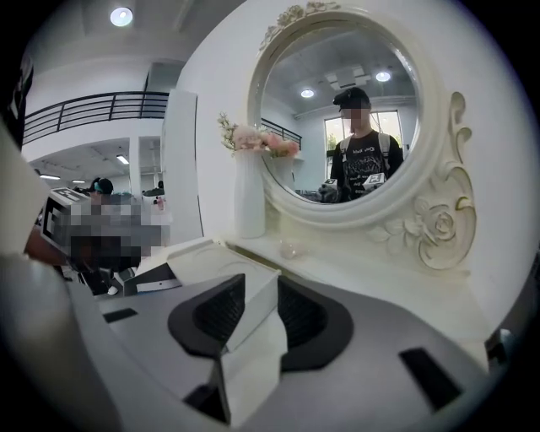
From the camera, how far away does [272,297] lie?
0.700ft

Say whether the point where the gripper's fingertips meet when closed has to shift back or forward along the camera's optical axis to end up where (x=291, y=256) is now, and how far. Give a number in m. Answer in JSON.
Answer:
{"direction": "forward", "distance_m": 0.131}

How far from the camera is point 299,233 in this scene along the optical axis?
0.331m

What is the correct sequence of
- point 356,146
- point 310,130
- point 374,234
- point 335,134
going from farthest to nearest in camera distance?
point 310,130, point 335,134, point 356,146, point 374,234

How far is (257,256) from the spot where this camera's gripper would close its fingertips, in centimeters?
19.4

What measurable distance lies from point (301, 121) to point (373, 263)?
5540mm

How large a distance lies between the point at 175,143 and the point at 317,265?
3.991 feet

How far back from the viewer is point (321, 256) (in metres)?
0.242

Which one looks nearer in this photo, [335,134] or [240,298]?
[240,298]

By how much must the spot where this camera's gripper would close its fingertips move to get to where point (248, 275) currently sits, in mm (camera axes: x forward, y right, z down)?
(120, -25, 58)

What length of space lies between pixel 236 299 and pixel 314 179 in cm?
485.4

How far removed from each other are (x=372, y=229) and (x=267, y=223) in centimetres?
28.2

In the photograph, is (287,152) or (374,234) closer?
(374,234)

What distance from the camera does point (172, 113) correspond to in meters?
0.715

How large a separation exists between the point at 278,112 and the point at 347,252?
195.10 inches

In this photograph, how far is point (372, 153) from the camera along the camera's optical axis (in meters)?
0.456

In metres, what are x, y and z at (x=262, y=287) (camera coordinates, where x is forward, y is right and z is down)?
(0.192, -0.004, 0.115)

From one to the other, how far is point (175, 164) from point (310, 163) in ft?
14.709

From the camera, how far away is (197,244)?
32.5cm

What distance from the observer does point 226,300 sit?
0.074 metres

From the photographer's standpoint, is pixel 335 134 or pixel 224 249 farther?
pixel 335 134

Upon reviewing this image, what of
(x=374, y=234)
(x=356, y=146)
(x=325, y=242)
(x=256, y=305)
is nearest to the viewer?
(x=256, y=305)

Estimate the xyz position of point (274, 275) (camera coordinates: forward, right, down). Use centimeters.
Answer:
(21.3, 1.6, 10.4)

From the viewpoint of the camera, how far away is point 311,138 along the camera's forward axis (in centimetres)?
403.7

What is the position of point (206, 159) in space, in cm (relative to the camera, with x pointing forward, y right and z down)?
(75.9, -39.3, -38.4)

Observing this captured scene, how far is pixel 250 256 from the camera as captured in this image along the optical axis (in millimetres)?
311

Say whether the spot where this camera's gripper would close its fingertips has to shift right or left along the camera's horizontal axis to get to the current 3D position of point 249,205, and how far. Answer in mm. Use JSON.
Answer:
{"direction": "left", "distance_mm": 35}
